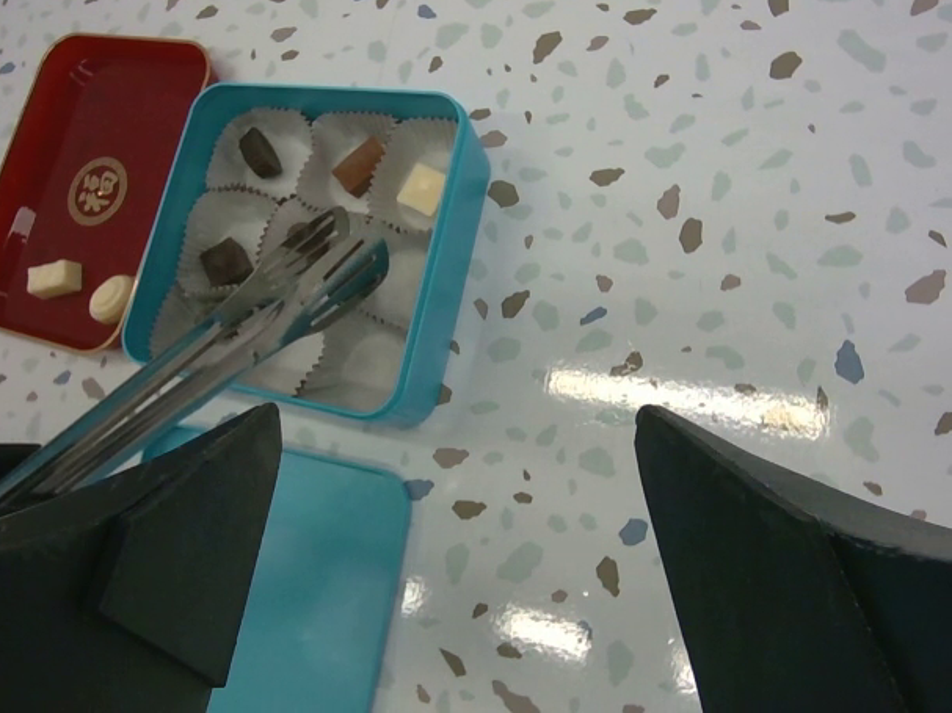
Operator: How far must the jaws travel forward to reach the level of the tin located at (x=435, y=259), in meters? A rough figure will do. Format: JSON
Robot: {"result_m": 0.16}
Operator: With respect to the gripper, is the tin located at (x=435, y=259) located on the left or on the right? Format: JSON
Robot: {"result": "left"}
